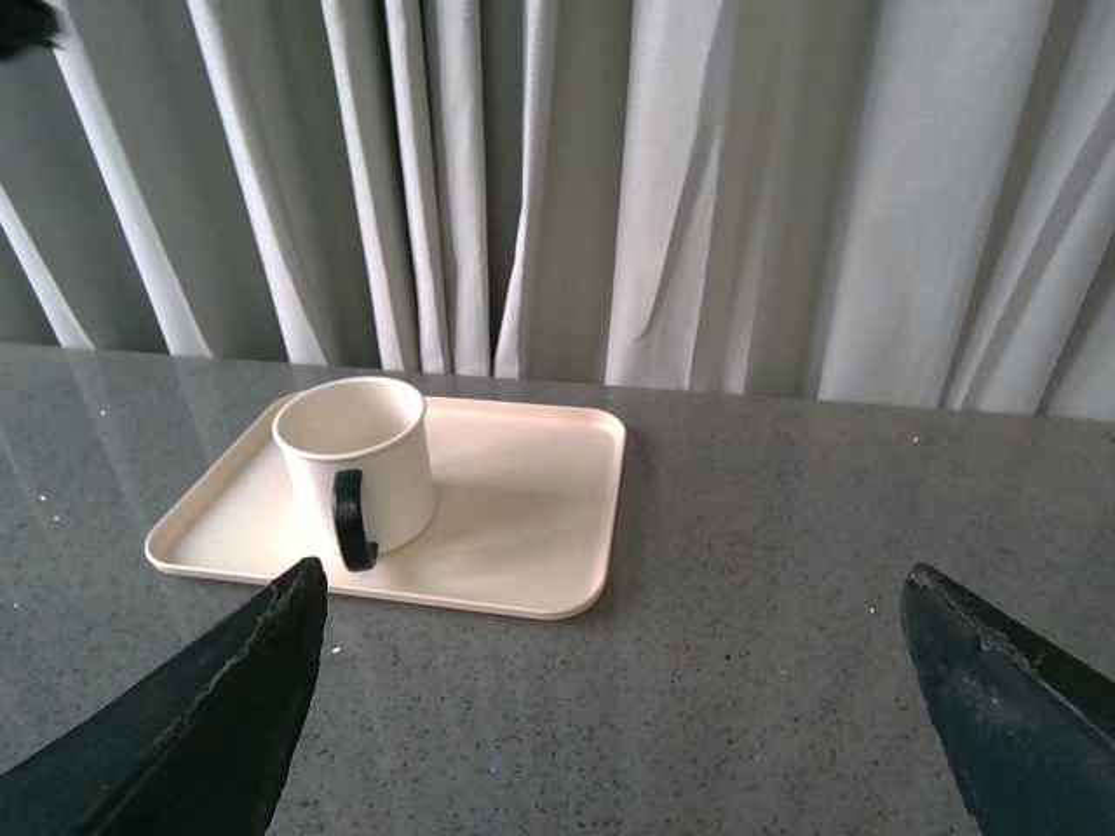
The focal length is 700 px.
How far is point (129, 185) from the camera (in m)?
0.61
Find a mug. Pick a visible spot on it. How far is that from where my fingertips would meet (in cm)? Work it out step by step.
Where the fingertips would meet: at (612, 581), depth ~ 10.0 cm
Mug: at (351, 436), depth ~ 49.1 cm
Ahead = object depth - fingertip depth = 49.1 - 10.0 = 39.1 cm
Right of the fingertips ~ -15.4 cm
Down from the fingertips ~ -1.5 cm
Total distance = sqrt(ahead**2 + right**2 + down**2) = sqrt(39.1**2 + (-15.4)**2 + (-1.5)**2) = 42.1 cm
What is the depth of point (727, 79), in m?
0.46
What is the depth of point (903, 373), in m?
0.58
